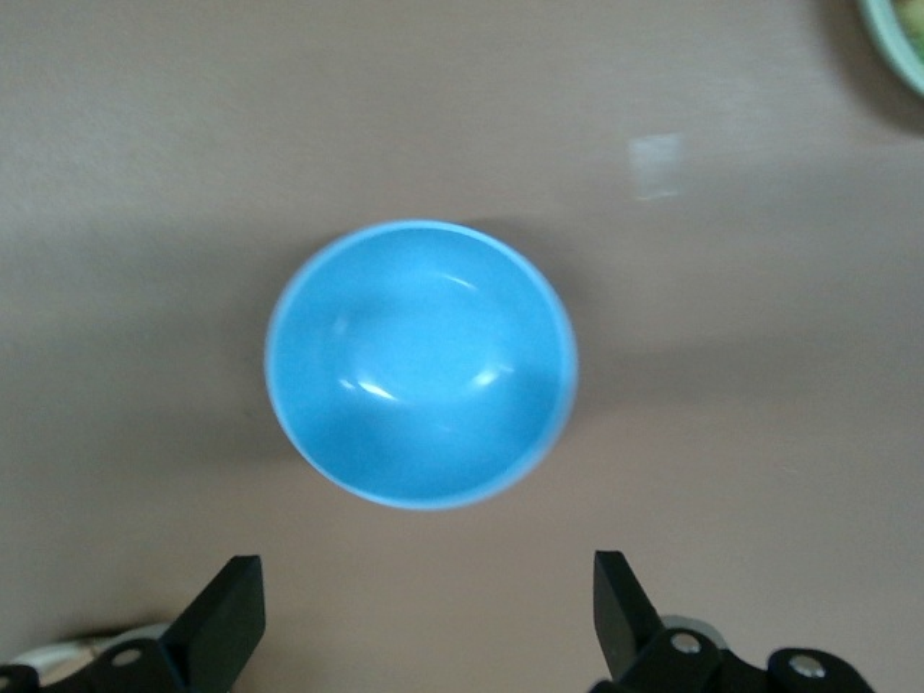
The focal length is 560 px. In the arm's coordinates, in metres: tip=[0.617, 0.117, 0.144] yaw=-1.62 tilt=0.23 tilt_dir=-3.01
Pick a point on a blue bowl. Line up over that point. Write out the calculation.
Blue bowl: pixel (422, 357)
Going straight down, the gripper lands at: (435, 393)
Offset right in the picture ≈ -0.006 m
Offset up in the picture ≈ 0.020 m
Picture right, in the arm's axes = (cos(yaw), sin(yaw)) = (cos(-1.62), sin(-1.62)) = (-0.049, -0.999)
Picture up, in the arm's axes = (-sin(yaw), cos(yaw)) = (0.999, -0.049)
Move = offset right × picture right + offset up × picture up = -0.006 × (-0.049, -0.999) + 0.020 × (0.999, -0.049) = (0.020, 0.005) m
Target = tip + move = (0.617, 0.117) + (0.020, 0.005) = (0.637, 0.122) m
Length of the move = √(0.020² + 0.005²) = 0.021 m
Already lined up (within 0.02 m)? 0.021 ≥ 0.02, so no
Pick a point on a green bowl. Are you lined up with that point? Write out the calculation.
Green bowl: pixel (887, 29)
Going straight down, the gripper lands at: (435, 393)
Offset right in the picture ≈ 0.201 m
Offset up in the picture ≈ 0.165 m
Picture right, in the arm's axes = (cos(yaw), sin(yaw)) = (cos(-1.62), sin(-1.62)) = (-0.049, -0.999)
Picture up, in the arm's axes = (-sin(yaw), cos(yaw)) = (0.999, -0.049)
Move = offset right × picture right + offset up × picture up = 0.201 × (-0.049, -0.999) + 0.165 × (0.999, -0.049) = (0.155, -0.209) m
Target = tip + move = (0.617, 0.117) + (0.155, -0.209) = (0.772, -0.092) m
Length of the move = √(0.155² + (-0.209)²) = 0.260 m
Lined up (within 0.02 m)? 0.260 ≥ 0.02, so no
